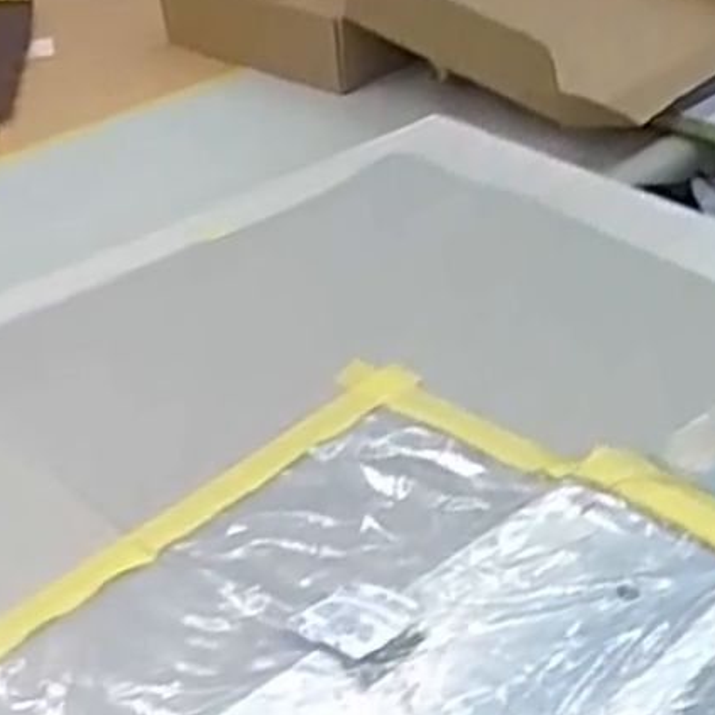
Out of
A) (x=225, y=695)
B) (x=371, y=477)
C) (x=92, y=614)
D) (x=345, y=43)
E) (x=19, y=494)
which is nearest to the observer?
(x=225, y=695)

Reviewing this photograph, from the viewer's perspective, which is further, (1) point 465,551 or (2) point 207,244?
(2) point 207,244

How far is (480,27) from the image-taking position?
1180mm

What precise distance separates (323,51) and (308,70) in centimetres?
3.8

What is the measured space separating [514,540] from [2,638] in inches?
9.07

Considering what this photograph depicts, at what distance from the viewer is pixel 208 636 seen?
55.3 cm

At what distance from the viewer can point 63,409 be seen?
2.576 ft

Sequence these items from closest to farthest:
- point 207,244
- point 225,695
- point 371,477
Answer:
point 225,695, point 371,477, point 207,244

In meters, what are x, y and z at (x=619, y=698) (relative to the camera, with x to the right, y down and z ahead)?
(0.103, 0.135, 0.505)

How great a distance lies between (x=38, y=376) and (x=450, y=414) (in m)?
0.257

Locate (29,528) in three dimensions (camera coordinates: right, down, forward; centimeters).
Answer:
(-20.0, 10.4, 78.8)

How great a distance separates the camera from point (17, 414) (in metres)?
0.775

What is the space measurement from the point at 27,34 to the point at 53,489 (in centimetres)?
81.8

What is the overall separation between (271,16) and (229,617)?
899 mm

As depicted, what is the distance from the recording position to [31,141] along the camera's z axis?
126.0cm

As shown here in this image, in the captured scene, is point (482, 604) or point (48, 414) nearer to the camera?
point (482, 604)

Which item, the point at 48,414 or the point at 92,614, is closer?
the point at 92,614

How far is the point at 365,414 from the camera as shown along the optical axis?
0.685 metres

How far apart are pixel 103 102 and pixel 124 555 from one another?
0.818 m

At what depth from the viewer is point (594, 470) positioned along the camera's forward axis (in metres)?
0.622

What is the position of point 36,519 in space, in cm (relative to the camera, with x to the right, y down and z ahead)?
(-19.6, 9.9, 78.9)

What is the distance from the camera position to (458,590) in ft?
1.830

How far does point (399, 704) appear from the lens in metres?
0.505
